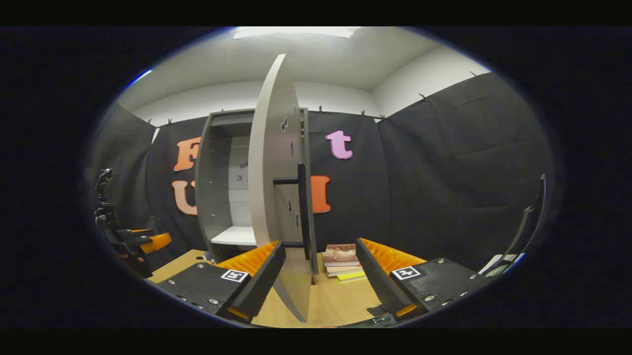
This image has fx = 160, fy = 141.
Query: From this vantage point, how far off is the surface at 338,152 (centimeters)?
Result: 105.0 centimeters
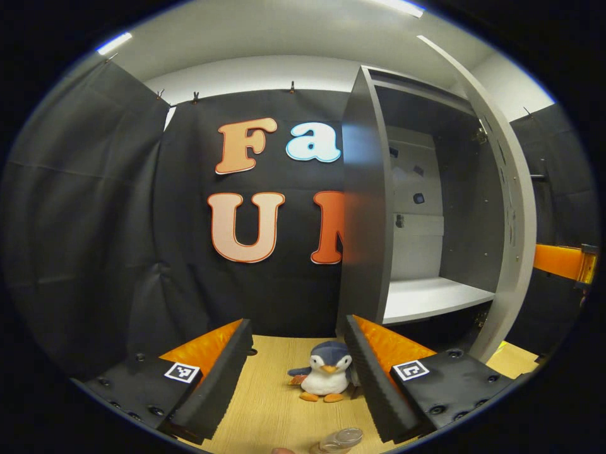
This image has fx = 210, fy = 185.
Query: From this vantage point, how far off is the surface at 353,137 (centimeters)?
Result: 51.9 centimeters
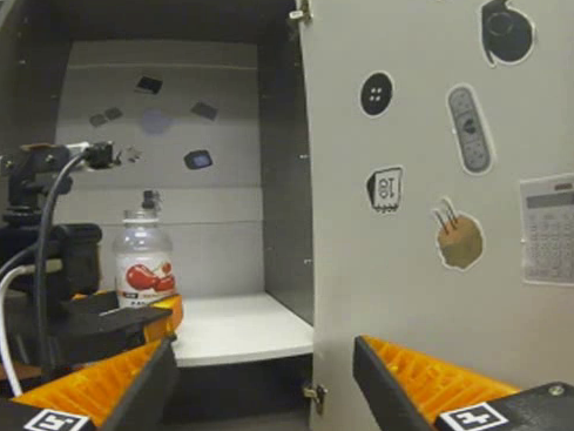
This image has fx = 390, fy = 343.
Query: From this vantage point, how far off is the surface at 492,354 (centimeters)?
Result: 18.0 centimeters
